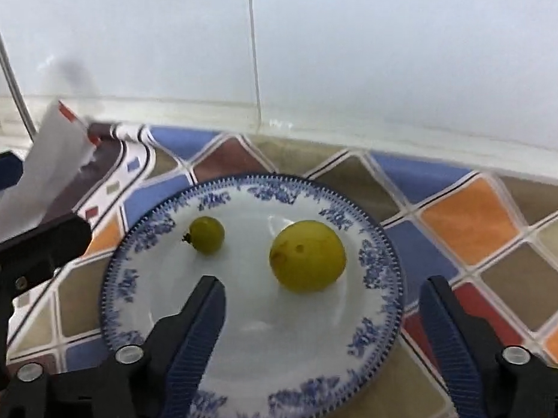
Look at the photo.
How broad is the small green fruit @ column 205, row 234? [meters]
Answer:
Roughly 0.029 m.
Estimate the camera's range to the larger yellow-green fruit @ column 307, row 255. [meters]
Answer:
Roughly 0.223 m.
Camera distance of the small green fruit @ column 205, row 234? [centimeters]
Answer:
Roughly 26.3 cm.
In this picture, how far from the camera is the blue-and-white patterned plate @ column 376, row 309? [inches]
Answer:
Roughly 9.1 in.
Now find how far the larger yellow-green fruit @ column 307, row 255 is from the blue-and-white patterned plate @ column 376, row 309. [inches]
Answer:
Roughly 2.3 in.
